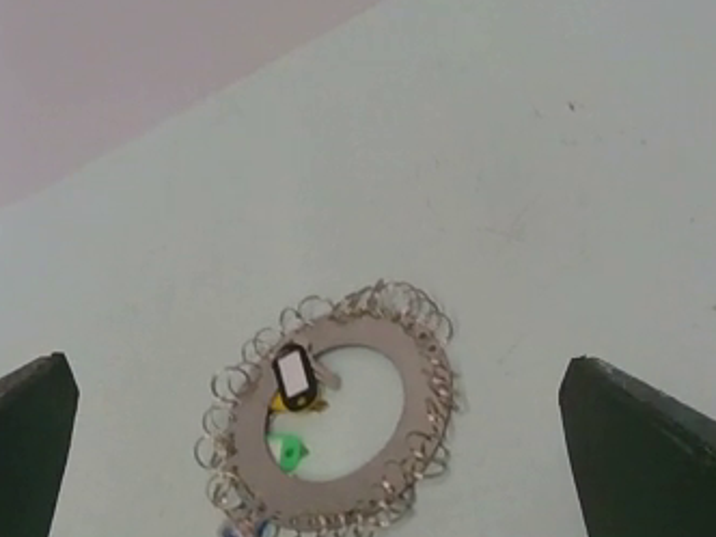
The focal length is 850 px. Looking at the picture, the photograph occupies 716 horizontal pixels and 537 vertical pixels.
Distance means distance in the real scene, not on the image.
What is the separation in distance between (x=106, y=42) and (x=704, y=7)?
1.564 feet

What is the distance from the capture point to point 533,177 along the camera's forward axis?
0.505m

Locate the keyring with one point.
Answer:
(421, 408)

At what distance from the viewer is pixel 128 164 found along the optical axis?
29.41 inches

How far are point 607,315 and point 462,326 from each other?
0.078m

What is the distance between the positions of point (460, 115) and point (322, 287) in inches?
5.95

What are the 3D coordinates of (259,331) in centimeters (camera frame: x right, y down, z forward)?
(-6.3, 4.0, 53.9)

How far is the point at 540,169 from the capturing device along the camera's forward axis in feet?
1.663

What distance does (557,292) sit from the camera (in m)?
0.448

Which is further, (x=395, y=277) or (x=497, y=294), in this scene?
(x=395, y=277)

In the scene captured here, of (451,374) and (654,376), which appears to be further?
(451,374)

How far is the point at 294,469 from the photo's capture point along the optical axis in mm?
460

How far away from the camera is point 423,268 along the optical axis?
50.3 cm

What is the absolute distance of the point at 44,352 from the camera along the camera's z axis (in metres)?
0.640

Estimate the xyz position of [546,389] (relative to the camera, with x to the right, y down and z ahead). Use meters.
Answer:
(0.092, 0.059, 0.417)

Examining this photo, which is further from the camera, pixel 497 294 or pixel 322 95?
pixel 322 95

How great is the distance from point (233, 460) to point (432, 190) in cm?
20.7

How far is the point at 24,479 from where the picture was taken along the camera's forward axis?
12.2 centimetres
